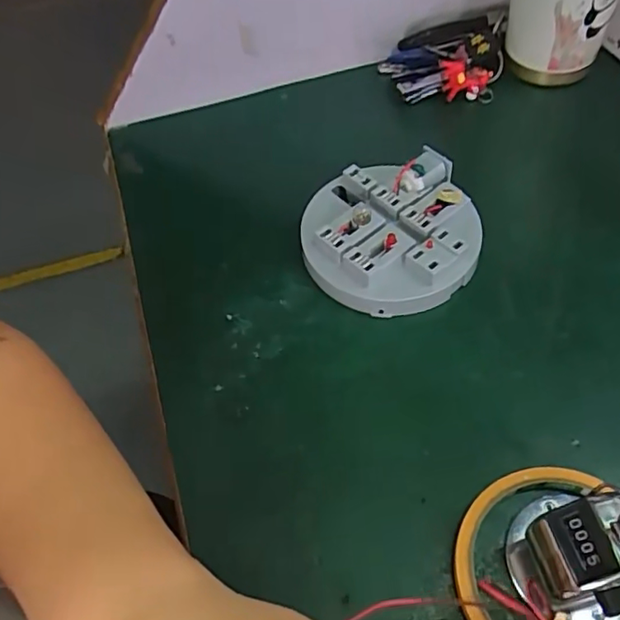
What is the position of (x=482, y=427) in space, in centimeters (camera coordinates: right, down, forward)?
(8.4, 5.7, 26.9)

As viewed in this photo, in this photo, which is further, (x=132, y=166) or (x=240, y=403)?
(x=132, y=166)

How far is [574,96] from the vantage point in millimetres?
439

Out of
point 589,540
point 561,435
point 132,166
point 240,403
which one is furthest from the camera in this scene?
point 132,166

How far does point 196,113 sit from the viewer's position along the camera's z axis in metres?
0.435

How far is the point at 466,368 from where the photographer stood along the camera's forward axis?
0.283 m

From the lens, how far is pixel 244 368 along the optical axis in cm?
30.3

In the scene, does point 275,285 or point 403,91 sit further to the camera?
point 403,91

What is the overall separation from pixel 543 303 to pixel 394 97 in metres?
0.203

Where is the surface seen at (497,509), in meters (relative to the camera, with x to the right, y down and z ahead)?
(0.083, 0.089, 0.242)

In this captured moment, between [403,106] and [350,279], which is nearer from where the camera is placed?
[350,279]

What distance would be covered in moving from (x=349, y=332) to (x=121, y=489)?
0.136 meters

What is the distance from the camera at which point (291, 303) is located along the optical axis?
32.4 cm

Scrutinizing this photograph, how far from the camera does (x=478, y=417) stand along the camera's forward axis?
0.888 ft

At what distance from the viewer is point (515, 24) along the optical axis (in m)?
0.413

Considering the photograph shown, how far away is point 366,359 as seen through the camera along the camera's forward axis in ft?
0.967

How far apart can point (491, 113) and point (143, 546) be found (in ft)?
1.228

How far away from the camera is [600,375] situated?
0.907 ft

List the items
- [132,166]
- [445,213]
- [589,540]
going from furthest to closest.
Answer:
1. [132,166]
2. [445,213]
3. [589,540]

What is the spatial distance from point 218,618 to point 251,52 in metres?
0.354

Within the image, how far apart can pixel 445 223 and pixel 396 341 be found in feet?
0.249

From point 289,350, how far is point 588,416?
6.07 inches

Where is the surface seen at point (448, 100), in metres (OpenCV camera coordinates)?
(0.102, -0.152, 0.416)
